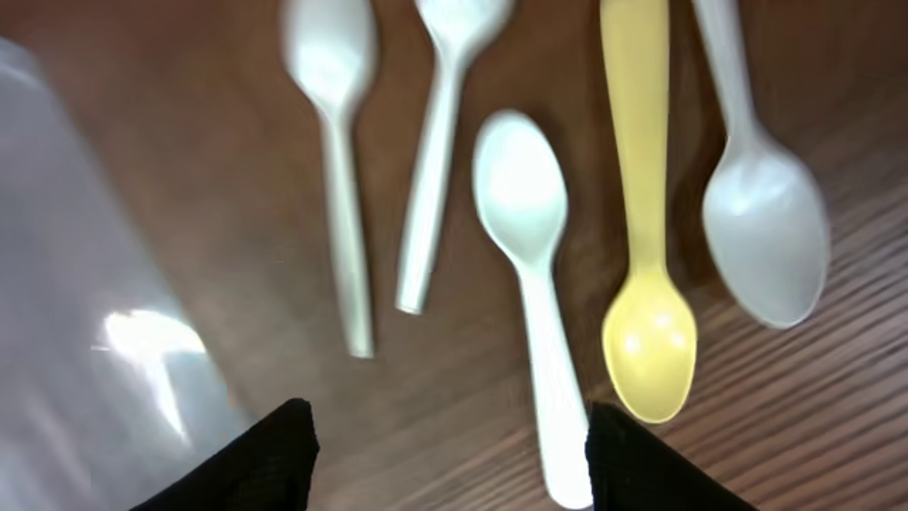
The straight-line distance between the gripper tips and the white spoon near x=532, y=270 is 0.09m.
Aligning the claw with the yellow spoon near x=646, y=213 in the gripper's own frame takes 0.07m to the right and 0.02m up.
The forward distance from the fingertips along the approach axis to the yellow spoon near x=646, y=213 is 0.08m.
